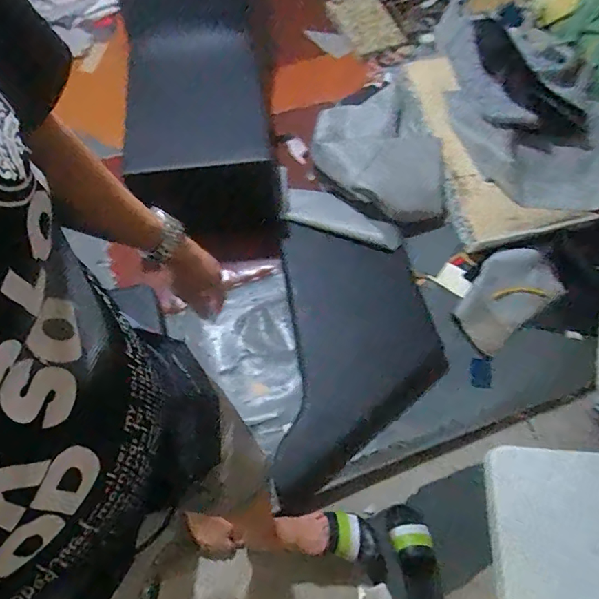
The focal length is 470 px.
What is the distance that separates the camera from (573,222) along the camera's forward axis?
1.363 m

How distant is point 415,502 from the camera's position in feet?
3.768

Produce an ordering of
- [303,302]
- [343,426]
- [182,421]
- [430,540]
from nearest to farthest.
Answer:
[182,421], [430,540], [343,426], [303,302]

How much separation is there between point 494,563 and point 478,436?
29.2 centimetres

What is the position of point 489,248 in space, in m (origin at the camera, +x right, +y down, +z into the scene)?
(0.569, -0.152, 1.402)

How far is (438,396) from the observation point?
1.282 meters

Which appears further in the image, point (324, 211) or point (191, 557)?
point (324, 211)

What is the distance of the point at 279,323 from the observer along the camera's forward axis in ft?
4.319

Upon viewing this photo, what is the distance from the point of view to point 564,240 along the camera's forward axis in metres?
1.352

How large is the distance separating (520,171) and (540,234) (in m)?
0.206

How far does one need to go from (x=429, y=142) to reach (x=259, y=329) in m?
0.784

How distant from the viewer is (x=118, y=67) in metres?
1.373

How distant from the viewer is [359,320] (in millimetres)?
1350

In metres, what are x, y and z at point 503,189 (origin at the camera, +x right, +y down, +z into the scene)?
(0.635, -0.341, 1.453)

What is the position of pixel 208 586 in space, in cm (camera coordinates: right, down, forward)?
(-20.9, 65.9, 107.1)

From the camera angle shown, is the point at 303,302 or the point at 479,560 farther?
the point at 303,302

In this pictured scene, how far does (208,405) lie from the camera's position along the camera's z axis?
528 millimetres

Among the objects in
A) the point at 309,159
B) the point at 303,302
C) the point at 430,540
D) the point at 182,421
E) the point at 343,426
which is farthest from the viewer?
the point at 309,159

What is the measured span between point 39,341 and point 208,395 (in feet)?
0.929

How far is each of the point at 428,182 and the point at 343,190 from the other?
0.874 feet

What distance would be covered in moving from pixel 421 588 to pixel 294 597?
29.0 centimetres

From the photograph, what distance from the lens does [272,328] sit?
1313 mm
